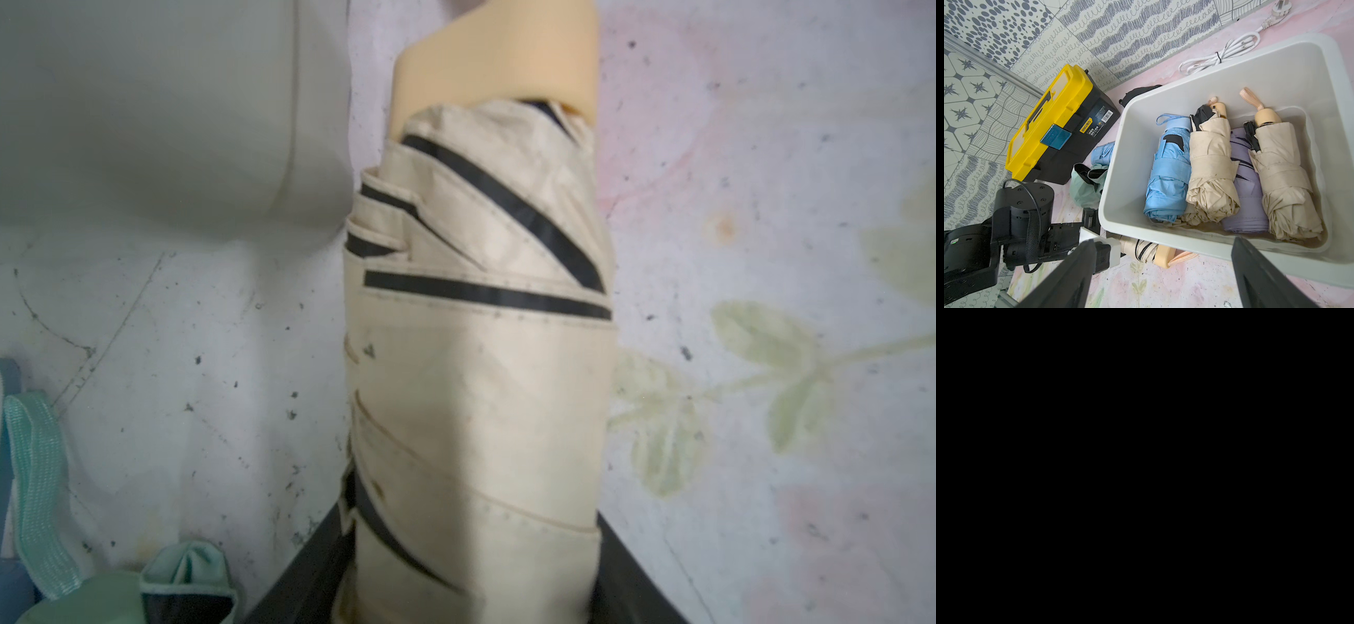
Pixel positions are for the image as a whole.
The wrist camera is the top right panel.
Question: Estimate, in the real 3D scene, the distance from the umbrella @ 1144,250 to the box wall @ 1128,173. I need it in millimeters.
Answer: 134 mm

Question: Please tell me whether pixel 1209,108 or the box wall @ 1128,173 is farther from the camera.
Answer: the box wall @ 1128,173

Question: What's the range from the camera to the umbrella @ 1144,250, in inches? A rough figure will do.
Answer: 12 in

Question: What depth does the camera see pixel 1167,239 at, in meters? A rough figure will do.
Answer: 0.18 m

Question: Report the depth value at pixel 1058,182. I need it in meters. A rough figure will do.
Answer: 0.63 m

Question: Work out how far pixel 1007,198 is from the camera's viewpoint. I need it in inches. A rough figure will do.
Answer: 10 in

